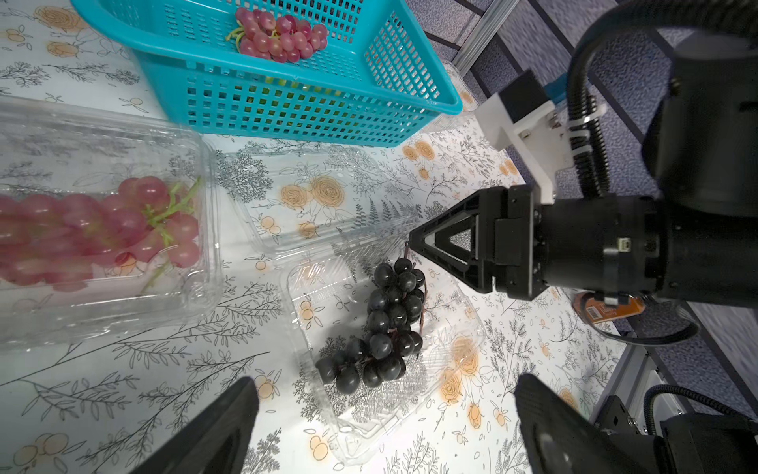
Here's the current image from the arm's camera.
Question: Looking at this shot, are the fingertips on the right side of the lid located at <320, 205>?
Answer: Yes

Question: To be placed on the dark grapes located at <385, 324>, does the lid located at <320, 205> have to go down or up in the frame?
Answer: Down

